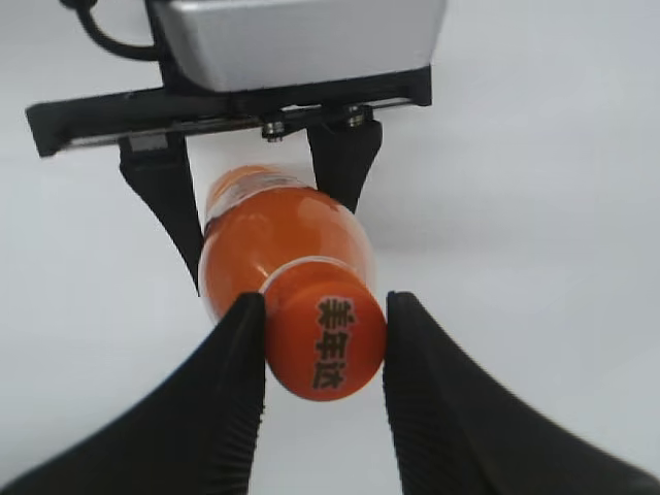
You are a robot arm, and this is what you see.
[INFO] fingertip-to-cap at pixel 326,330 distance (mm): 9
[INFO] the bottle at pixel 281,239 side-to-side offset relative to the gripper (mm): left: 13
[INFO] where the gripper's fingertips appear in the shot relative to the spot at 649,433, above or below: above
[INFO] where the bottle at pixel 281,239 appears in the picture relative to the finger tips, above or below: above
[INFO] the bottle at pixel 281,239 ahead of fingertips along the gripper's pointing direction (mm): 37
